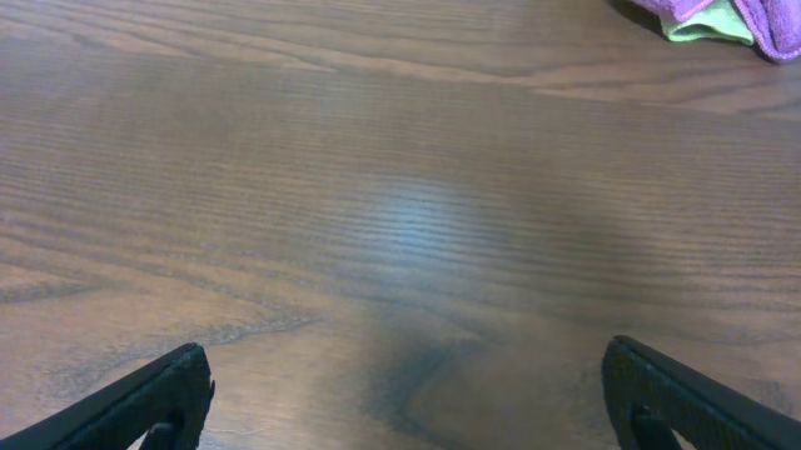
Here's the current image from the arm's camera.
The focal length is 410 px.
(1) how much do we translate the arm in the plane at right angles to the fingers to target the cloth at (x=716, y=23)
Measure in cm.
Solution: Right by 23.6cm and up by 8.3cm
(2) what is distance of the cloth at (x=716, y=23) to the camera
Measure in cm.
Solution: 30.0cm
